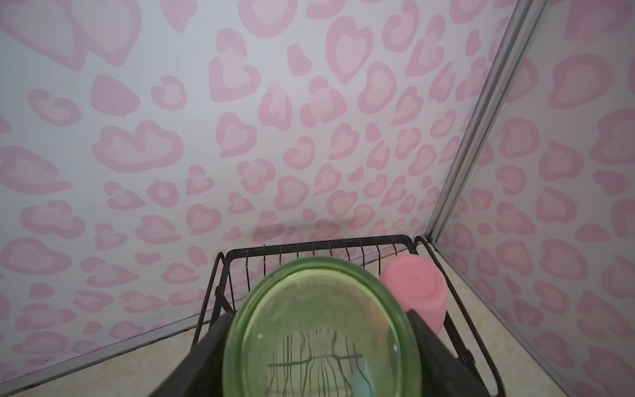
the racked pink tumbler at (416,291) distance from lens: 21 cm
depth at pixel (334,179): 44 cm
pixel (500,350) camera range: 44 cm
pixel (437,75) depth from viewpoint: 38 cm
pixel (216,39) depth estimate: 26 cm
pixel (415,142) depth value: 45 cm
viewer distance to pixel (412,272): 22 cm
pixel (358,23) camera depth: 30 cm
